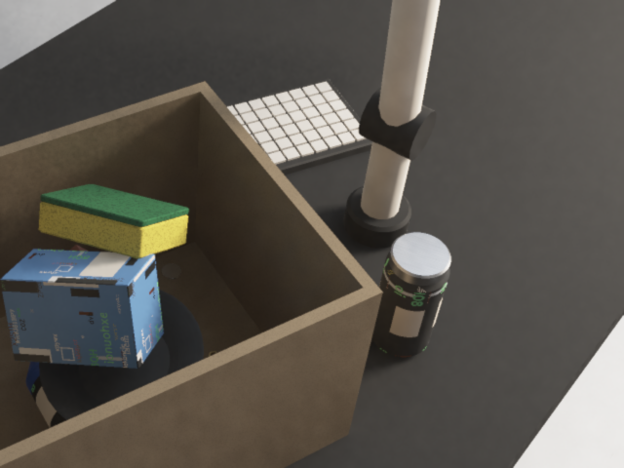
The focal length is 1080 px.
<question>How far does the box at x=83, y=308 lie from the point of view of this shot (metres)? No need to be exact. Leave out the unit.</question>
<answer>0.88</answer>
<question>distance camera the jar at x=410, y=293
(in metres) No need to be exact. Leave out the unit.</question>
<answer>1.04</answer>
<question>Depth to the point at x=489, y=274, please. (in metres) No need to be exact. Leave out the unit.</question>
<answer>1.21</answer>
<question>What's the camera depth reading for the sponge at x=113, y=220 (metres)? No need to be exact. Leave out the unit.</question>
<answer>0.91</answer>
